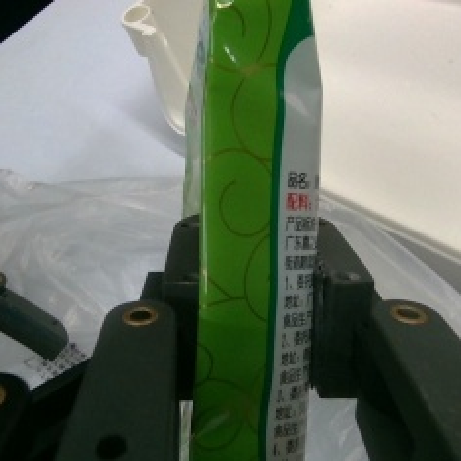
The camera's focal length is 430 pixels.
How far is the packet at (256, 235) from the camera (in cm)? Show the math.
Actual size: about 2.0 cm
Edge pixels: (199, 234), (315, 238)
Apparent size = sqrt((315 - 199)^2 + (238 - 234)^2) = 116 px
Depth = focal length * actual size / apparent size = 430 * 2.0 / 116 = 7.4 cm
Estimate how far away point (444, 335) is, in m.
0.07
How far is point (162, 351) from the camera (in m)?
0.06
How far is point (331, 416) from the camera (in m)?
0.20
